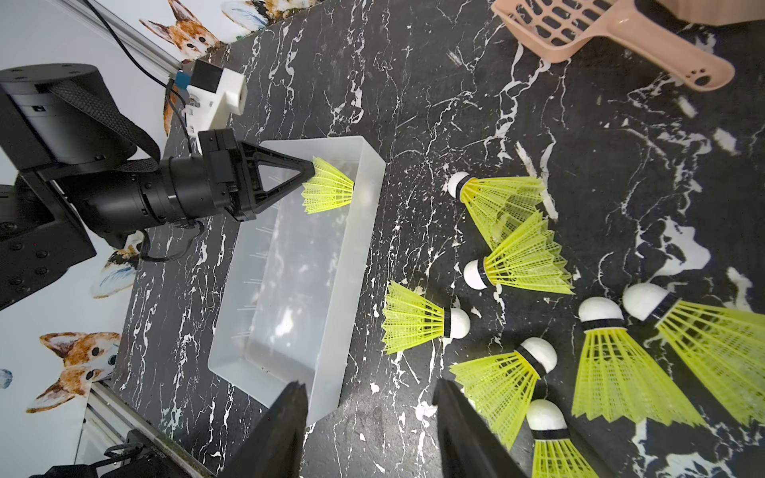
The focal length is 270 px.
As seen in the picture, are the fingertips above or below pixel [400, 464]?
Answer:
Above
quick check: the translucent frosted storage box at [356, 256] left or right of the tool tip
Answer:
Left
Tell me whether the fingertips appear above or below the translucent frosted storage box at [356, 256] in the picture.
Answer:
Below
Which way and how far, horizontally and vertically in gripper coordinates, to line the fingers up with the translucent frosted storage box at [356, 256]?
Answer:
0.020 meters left / 0.061 meters down
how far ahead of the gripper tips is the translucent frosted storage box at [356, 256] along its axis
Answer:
0.203 meters
